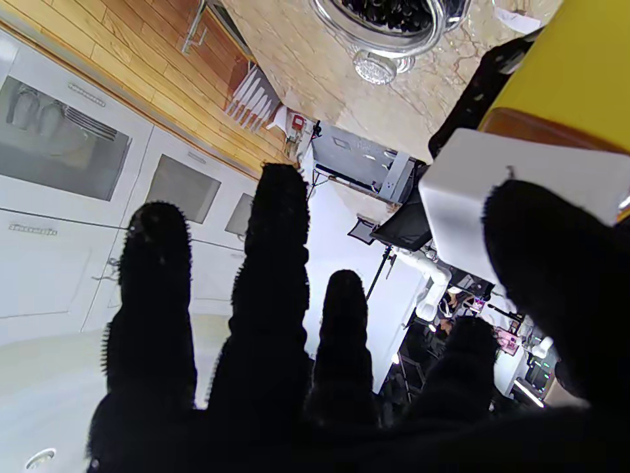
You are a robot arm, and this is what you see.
Q1. Next: depth of point (165, 61) minus depth of point (122, 430). [m] Reply in plain English.
A1. It's 0.580 meters deeper.

Q2. Report the point-to-point distance between point (228, 140) and point (48, 255). [m] Reply in plain English.
A2. Roughly 0.486 meters.

Q3. Which lies at a shorter distance from the camera: point (131, 195) or point (48, 255)? Reply in plain English.
A3. The nearer one is point (48, 255).

Q4. What depth would a depth sensor at the camera report for point (192, 198) (m)? Reply in plain English.
A4. 0.852 meters, roughly.

Q5. Point (228, 140) — depth (m)? Reply in plain English.
A5. Close to 0.909 meters.

